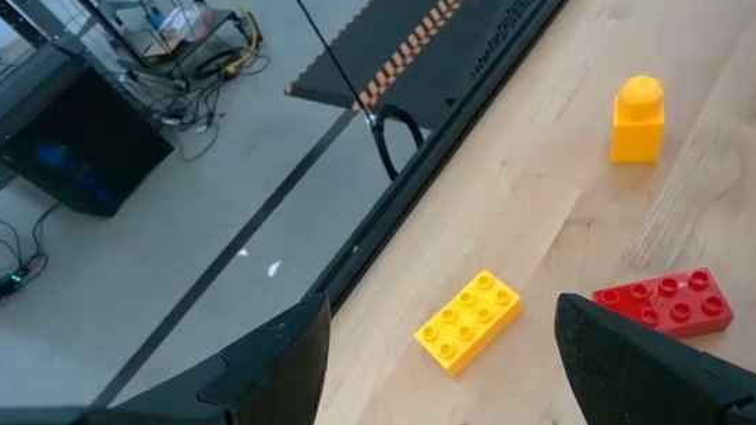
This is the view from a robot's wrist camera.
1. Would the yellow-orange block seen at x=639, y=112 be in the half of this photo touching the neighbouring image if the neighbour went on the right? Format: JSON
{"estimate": "yes"}
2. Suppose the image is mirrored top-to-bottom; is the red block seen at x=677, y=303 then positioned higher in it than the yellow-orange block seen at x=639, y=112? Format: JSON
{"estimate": "yes"}
